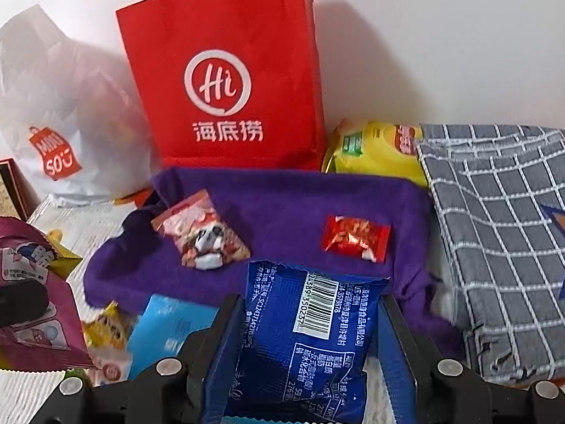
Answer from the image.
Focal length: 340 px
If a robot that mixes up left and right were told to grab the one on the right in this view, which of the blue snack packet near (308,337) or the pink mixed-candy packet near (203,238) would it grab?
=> The pink mixed-candy packet
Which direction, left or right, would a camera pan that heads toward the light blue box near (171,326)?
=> Left
